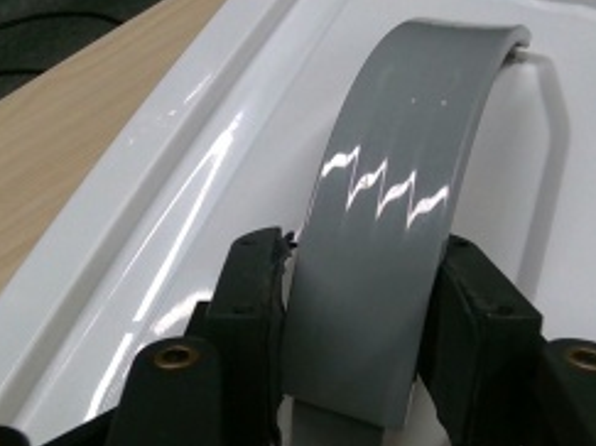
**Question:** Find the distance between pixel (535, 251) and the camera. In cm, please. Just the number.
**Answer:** 28.1

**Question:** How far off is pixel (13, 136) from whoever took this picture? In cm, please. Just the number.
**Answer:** 33.6

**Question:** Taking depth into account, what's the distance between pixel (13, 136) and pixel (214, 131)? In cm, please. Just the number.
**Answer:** 12.6

